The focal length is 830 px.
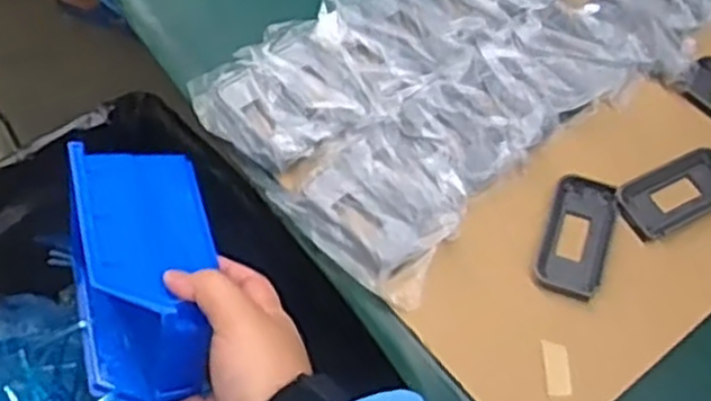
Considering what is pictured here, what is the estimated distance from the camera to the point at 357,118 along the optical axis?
506 mm

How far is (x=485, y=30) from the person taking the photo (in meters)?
0.548

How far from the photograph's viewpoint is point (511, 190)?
500mm

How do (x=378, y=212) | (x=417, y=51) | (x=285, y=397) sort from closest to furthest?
(x=285, y=397) → (x=378, y=212) → (x=417, y=51)

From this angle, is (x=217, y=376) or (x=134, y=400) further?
(x=134, y=400)

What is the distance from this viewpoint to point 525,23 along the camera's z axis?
0.555 metres

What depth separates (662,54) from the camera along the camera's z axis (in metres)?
0.528

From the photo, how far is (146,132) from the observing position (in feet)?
2.350

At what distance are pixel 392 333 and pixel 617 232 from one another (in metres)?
0.145

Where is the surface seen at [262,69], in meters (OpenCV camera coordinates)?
(-0.059, -0.083, 0.531)

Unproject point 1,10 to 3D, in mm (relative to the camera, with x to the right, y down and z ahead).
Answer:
(-727, -390, 1752)

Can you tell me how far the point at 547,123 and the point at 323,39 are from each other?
15.5 centimetres

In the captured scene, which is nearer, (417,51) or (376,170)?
(376,170)

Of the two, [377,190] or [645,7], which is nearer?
[377,190]

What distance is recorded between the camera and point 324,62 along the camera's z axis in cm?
53.7

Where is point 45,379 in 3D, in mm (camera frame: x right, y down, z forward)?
(-252, 145, 690)

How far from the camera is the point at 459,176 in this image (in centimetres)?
48.1

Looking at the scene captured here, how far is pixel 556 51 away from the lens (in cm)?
53.8

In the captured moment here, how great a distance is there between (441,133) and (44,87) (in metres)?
1.338

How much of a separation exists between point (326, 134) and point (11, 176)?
31.9 centimetres

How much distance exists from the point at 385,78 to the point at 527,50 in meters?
0.096

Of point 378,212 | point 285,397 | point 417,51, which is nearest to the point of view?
point 285,397

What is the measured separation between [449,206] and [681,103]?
18.4 centimetres
